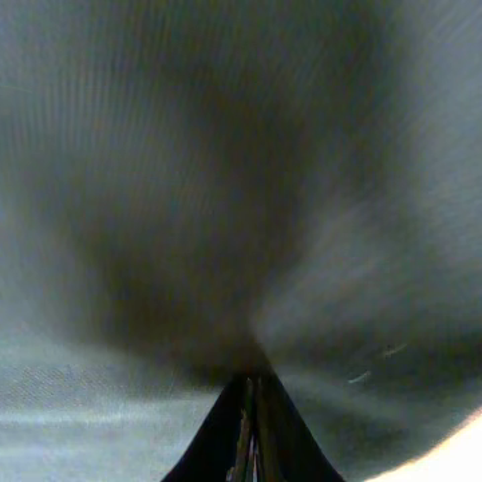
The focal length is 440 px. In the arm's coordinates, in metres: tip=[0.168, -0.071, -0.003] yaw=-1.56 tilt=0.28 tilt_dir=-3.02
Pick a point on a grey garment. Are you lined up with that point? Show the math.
Grey garment: at (166, 192)
Spot straight below the gripper: (251, 374)
Offset right in the picture ≈ -0.013 m
Offset up in the picture ≈ 0.049 m
Picture right, in the arm's axes = (cos(yaw), sin(yaw)) = (cos(-1.56), sin(-1.56)) = (0.011, -1.000)
Picture up, in the arm's axes = (-sin(yaw), cos(yaw)) = (1.000, 0.011)
Move = offset right · picture right + offset up · picture up = -0.013 · (0.011, -1.000) + 0.049 · (1.000, 0.011) = (0.049, 0.014) m
Goal = tip + move = (0.168, -0.071) + (0.049, 0.014) = (0.217, -0.057) m
Length of the move = √(0.049² + 0.014²) = 0.051 m
Lined up (within 0.02 m)? 0.051 ≥ 0.02, so no
